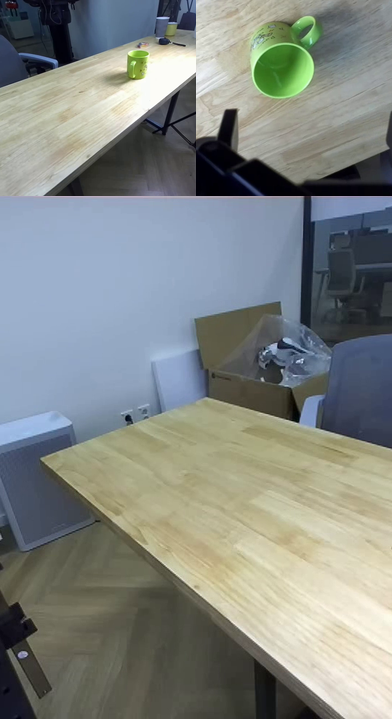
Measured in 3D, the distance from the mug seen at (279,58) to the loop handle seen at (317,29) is 10.4 cm.
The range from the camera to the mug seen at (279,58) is 46.3 cm.
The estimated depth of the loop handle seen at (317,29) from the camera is 37.9 cm.
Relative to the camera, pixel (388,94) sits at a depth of 56.0 cm.
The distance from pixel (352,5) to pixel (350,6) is 0.3 cm.
